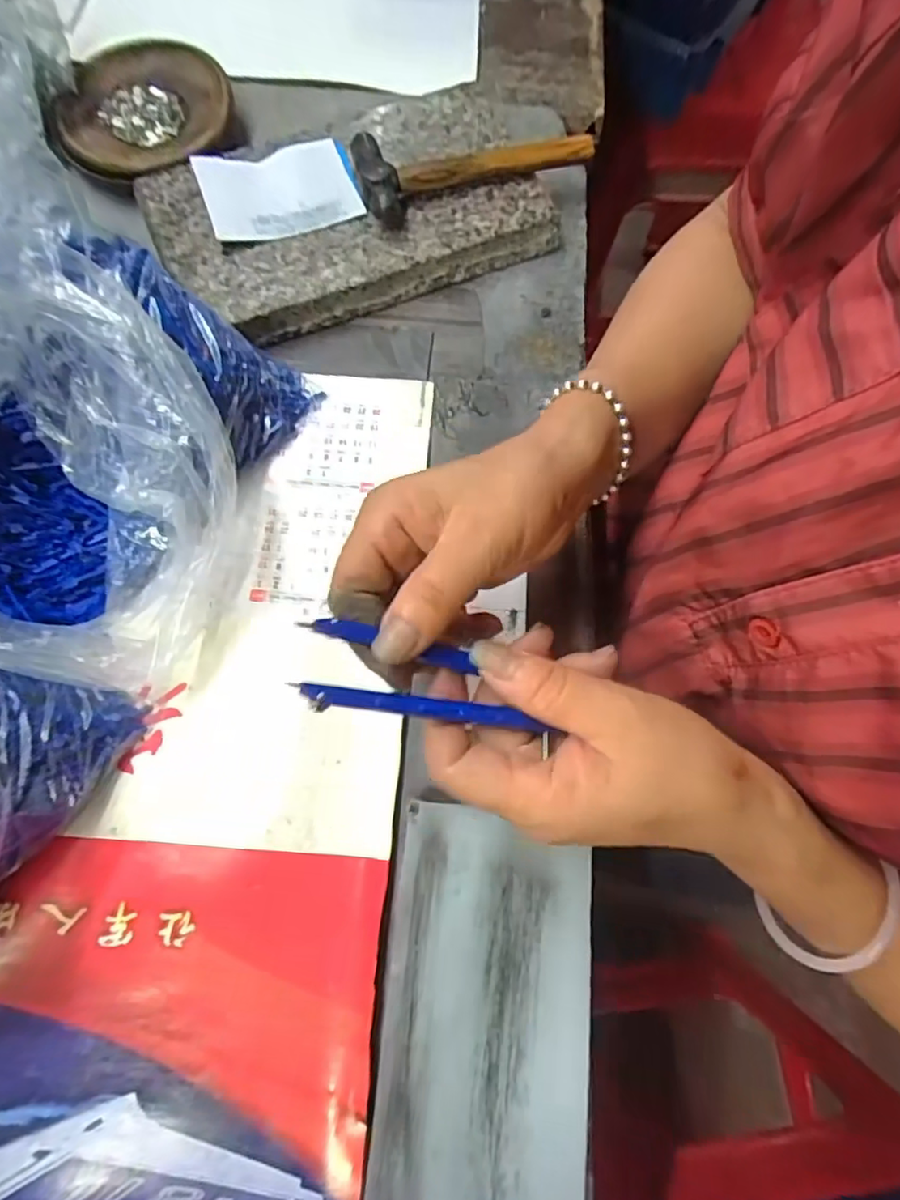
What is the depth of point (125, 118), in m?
0.397
